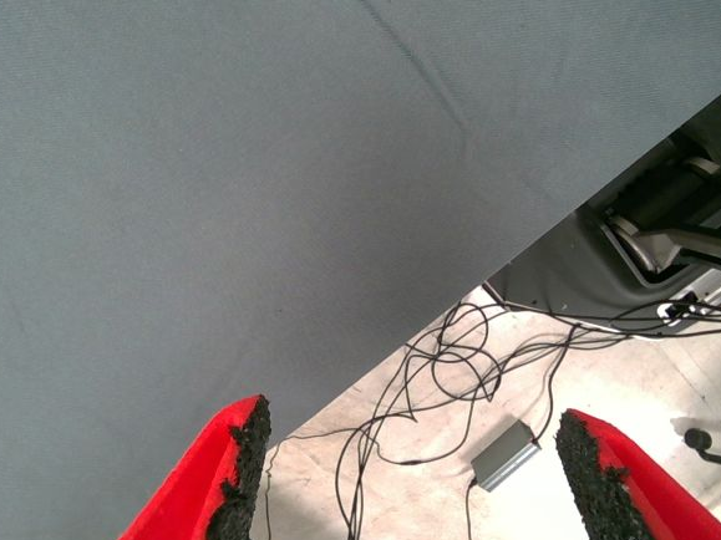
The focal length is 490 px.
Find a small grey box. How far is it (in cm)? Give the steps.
Pixel: (514, 447)
Endpoints: (476, 480), (530, 432)
Size in the image = √((530 - 476)² + (480 - 432)²) = 72 px
Actual size ≈ 21.8 cm
Distance = focal length · actual size / size in the image = 490 · 21.8 / 72 = 148.4 cm
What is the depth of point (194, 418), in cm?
27.5
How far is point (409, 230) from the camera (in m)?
0.24
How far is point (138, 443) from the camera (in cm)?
28.1
